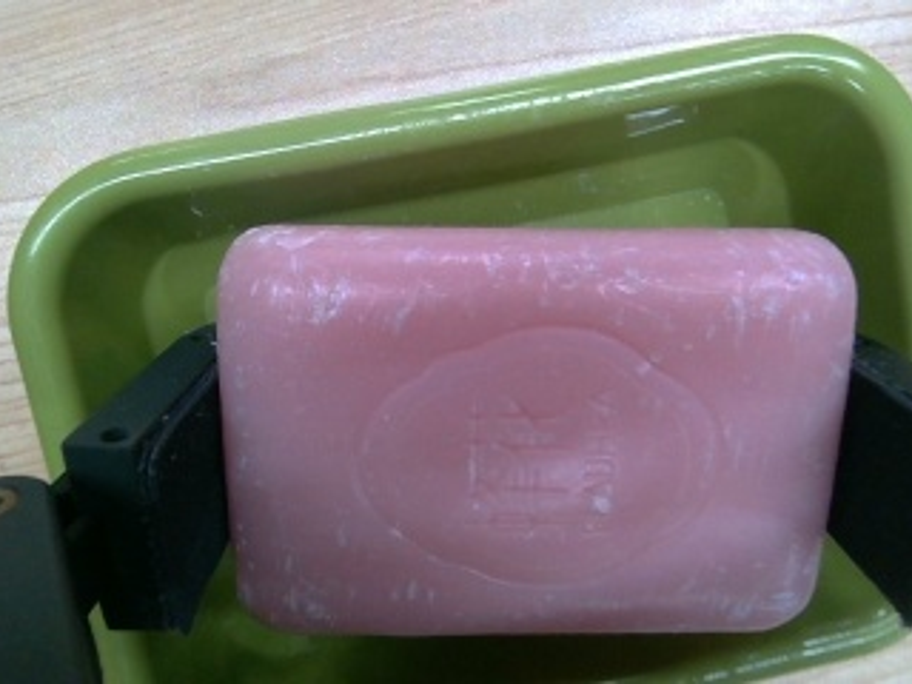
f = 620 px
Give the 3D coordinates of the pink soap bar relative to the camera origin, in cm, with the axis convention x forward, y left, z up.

(7.2, -0.9, -0.7)

